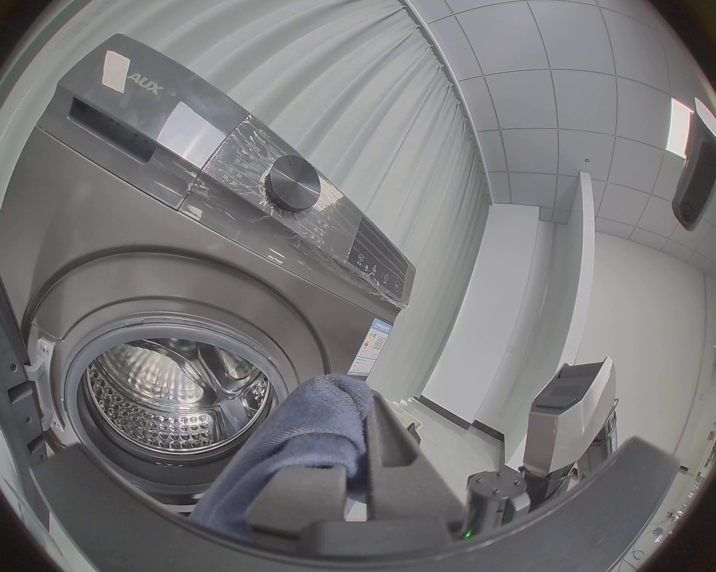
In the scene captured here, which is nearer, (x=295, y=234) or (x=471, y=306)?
(x=295, y=234)

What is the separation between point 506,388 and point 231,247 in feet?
8.805

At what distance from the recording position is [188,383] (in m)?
0.391

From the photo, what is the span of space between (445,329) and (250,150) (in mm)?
2294

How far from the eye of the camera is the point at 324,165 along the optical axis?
74.9 centimetres

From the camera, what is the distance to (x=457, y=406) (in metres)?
1.917

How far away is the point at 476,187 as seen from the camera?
1.967m

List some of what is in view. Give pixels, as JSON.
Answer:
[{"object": "cloth", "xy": [313, 421]}]

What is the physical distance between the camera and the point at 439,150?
1298 millimetres

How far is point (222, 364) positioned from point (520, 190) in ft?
10.651

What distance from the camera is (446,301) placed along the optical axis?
6.278 feet

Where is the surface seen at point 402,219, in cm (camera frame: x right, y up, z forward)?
(26.7, 39.4, 115.7)

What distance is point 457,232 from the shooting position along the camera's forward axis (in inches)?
69.64

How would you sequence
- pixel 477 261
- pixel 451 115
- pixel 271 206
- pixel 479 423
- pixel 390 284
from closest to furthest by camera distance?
pixel 271 206 → pixel 390 284 → pixel 451 115 → pixel 479 423 → pixel 477 261

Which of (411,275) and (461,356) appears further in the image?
(461,356)

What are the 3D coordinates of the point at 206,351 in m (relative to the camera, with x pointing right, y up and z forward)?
(-0.372, -0.163, 0.409)

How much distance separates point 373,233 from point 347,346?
18.2 cm

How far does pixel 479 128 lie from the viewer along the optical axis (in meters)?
1.553
